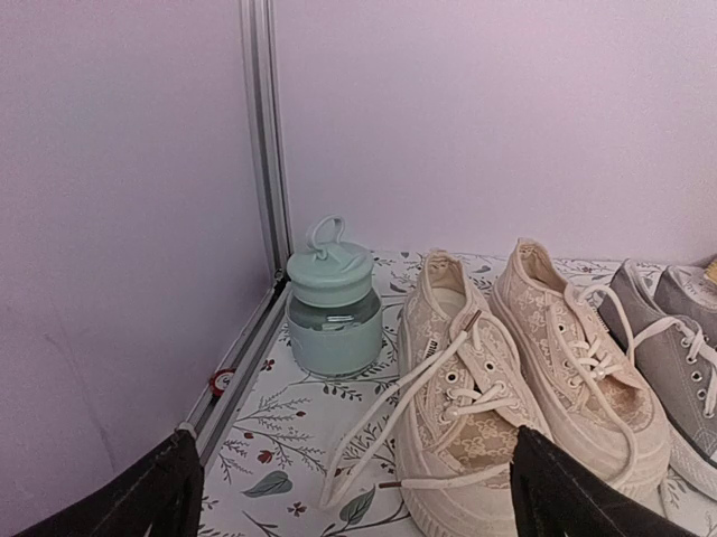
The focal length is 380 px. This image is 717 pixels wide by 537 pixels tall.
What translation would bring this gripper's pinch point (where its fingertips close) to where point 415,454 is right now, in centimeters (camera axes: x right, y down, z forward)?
(3.4, 5.9, 10.6)

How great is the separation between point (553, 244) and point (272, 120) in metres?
0.411

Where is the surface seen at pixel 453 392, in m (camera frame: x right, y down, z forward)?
(0.061, 0.081, 0.225)

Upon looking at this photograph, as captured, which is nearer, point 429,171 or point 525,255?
point 525,255

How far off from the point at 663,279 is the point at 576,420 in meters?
0.228

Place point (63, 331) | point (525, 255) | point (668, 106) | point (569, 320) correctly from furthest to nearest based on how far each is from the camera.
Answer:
point (668, 106), point (525, 255), point (569, 320), point (63, 331)

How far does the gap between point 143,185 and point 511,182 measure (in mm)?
414

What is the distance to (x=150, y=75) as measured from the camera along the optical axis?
0.252 meters

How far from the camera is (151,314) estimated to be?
0.282m

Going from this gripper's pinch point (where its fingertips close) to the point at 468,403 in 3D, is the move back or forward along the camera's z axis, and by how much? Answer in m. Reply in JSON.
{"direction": "forward", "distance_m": 0.125}

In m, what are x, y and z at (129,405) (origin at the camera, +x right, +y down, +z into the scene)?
(-0.176, 0.111, 0.248)

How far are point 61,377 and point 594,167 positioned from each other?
0.586 metres

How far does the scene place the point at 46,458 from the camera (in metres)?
0.161

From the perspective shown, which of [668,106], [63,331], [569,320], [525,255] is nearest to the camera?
[63,331]

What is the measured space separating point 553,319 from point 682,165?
1.244ft

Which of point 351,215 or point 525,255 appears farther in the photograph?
point 351,215

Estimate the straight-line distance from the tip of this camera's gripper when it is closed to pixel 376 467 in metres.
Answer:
0.167

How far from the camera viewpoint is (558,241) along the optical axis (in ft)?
1.564

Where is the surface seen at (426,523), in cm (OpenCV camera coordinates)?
(3.9, 14.3, 17.4)

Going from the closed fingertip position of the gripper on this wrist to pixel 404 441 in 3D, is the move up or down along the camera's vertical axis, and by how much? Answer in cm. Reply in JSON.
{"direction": "down", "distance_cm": 5.6}

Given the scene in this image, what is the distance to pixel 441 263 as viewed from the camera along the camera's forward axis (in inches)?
12.64

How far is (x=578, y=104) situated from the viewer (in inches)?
15.36

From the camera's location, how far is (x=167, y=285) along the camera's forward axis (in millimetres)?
304

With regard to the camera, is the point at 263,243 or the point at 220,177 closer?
the point at 220,177

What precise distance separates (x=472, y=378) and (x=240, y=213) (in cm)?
32.4

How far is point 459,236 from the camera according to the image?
0.501 m

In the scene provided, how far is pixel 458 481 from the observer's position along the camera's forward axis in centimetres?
16.9
